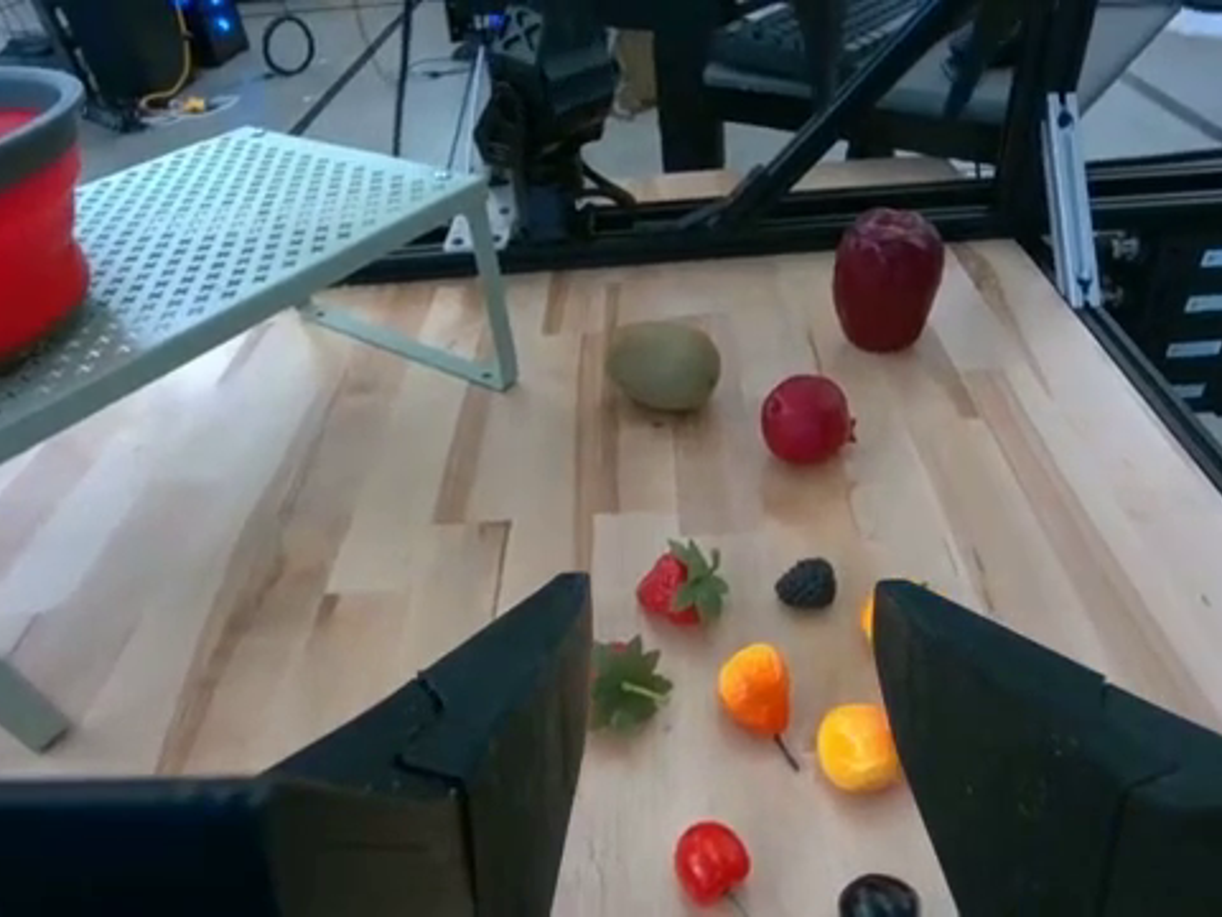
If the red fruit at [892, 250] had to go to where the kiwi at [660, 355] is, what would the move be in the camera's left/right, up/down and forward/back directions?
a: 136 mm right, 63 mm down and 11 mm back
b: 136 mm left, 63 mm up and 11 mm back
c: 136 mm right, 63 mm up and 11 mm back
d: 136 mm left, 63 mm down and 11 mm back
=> d
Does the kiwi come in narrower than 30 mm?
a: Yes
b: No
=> b
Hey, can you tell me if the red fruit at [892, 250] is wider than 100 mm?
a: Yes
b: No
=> b
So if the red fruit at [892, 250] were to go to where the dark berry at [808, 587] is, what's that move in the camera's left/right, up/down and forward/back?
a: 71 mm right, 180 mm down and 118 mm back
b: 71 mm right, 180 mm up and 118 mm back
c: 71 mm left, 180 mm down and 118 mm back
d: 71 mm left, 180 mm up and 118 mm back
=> c
